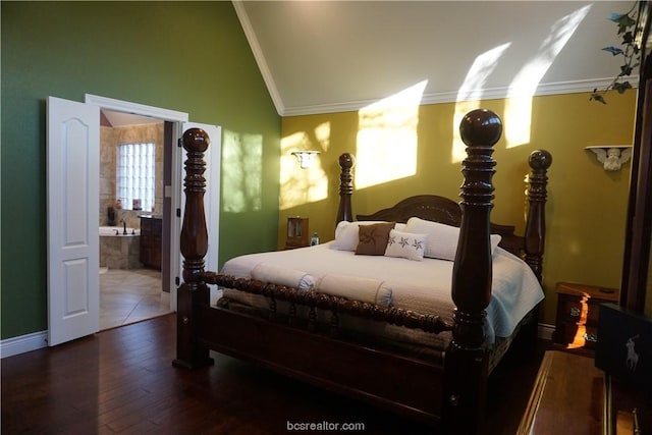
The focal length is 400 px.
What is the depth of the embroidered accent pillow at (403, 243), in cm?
348.2
